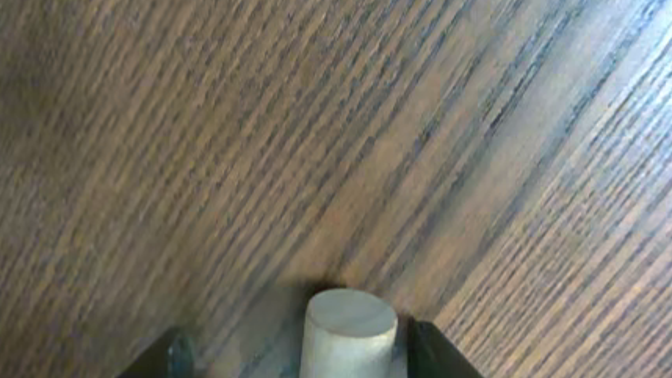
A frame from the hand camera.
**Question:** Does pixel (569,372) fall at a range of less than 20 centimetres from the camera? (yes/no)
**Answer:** yes

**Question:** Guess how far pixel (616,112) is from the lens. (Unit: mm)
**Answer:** 90 millimetres

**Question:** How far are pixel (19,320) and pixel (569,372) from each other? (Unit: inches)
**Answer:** 4.3 inches

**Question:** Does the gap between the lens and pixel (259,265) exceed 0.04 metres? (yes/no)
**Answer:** yes

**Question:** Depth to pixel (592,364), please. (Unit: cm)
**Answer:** 10.2 centimetres

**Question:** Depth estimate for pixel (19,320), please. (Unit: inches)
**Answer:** 4.0 inches

